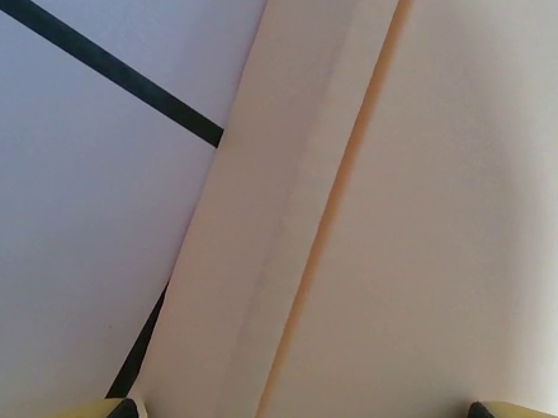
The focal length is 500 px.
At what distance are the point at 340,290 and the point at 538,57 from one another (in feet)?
0.176

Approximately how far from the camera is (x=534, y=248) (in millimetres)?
93

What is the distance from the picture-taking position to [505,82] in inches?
3.31

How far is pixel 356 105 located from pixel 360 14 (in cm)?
1.2

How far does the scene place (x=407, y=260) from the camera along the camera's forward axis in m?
0.079

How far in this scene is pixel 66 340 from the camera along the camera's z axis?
3.71 inches

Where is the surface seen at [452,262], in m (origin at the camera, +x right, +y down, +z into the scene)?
(0.029, 0.009, 0.084)

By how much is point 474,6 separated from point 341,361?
5.9cm

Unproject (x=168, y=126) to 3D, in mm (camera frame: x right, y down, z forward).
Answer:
(-21, -16, 98)

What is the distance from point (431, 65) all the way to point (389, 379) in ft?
0.165

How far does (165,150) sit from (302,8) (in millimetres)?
36

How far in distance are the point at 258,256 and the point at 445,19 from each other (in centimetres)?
4.6

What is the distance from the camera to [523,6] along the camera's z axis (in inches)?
3.27

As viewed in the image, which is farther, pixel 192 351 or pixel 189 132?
pixel 189 132

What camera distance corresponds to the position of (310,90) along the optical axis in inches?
2.90

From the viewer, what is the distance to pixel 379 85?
0.240 ft

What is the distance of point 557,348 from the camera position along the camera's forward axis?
10.0 cm

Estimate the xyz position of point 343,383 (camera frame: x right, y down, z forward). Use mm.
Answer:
(10, 27, 77)

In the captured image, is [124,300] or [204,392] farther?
[124,300]

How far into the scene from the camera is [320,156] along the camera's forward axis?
0.070 meters
